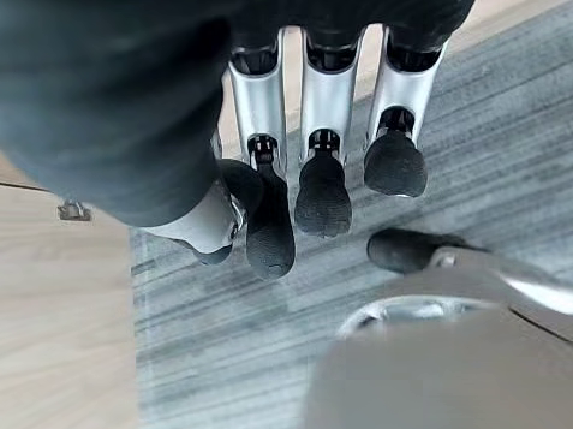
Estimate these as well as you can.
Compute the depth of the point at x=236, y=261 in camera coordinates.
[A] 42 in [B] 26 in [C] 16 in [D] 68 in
[B] 26 in
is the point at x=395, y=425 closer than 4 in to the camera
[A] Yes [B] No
[B] No
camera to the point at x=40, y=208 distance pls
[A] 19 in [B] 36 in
[A] 19 in
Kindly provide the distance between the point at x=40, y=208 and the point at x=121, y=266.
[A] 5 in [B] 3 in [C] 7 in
[C] 7 in
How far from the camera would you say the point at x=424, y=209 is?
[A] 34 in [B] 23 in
[B] 23 in
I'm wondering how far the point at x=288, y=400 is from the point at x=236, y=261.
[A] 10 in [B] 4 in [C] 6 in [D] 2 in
[A] 10 in
